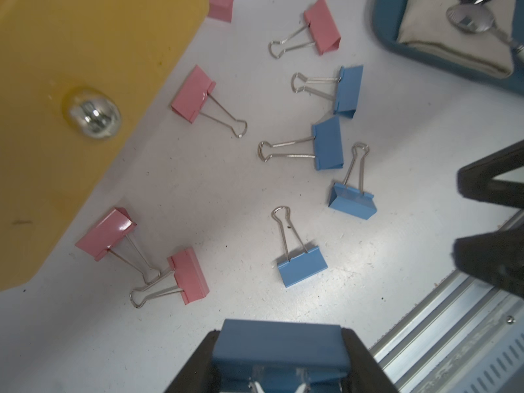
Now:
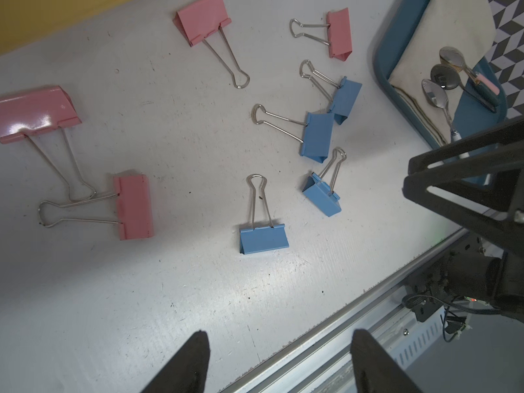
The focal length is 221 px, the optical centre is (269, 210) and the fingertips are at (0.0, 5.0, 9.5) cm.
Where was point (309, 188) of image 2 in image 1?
[334, 200]
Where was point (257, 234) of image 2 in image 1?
[294, 264]
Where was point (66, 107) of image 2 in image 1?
[124, 220]
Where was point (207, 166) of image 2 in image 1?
[234, 218]
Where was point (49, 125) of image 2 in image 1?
[119, 237]
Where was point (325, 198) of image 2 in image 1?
[355, 204]
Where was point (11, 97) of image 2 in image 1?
[94, 227]
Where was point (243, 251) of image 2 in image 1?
[286, 284]
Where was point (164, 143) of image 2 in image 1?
[195, 214]
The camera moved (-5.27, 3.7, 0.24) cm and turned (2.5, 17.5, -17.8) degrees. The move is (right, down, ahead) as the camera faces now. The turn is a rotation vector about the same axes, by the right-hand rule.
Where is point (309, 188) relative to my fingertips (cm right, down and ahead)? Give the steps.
Match in image 1: (334, 200)
Lens distortion: small
Corrected for the turn = (334, 200) rotated by (-2.5, -17.5, 17.8) degrees = (264, 219)
Disparity in x = 264 − 309 = -45 px
Pixels from centre = 264 − 269 = -5 px
Depth = (focal length × move right − pixels from centre × move ahead) / disparity = (221 × (-5.27) − (-5) × 0.24) / (-45) = (-1164.67 − (-1.2)) / (-45) = -1163.47 / (-45) = 25.9 cm
Right of the camera = (x − centre x) × depth / focal length = (309 − 269) × 25.9 / 221 = 4.7 cm
Down from the camera = (y − centre y) × depth / focal length = (188 − 210) × 25.9 / 221 = -2.6 cm
Offset = (right, down, depth) − fingertips = (4.7, -2.6, 25.9) − (0.0, 5.0, 9.5) = (4.7, -7.6, 16.4) cm
Between the fingers? no
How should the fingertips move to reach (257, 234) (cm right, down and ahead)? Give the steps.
Match in image 1: (294, 264)
Lens distortion: small
Corrected for the turn = (294, 264) rotated by (-2.5, -17.5, 17.8) degrees = (207, 270)
Disparity in x = 207 − 257 = -50 px
Pixels from centre = 207 − 269 = -62 px
Depth = (focal length × move right − pixels from centre × move ahead) / disparity = (221 × (-5.27) − (-62) × 0.24) / (-50) = (-1164.67 − (-14.88)) / (-50) = -1149.79 / (-50) = 23.0 cm
Right of the camera = (x − centre x) × depth / focal length = (257 − 269) × 23.0 / 221 = -1.2 cm
Down from the camera = (y − centre y) × depth / focal length = (234 − 210) × 23.0 / 221 = 2.5 cm
Offset = (right, down, depth) − fingertips = (-1.2, 2.5, 23.0) − (0.0, 5.0, 9.5) = (-1.2, -2.5, 13.5) cm
Between the fingers? no
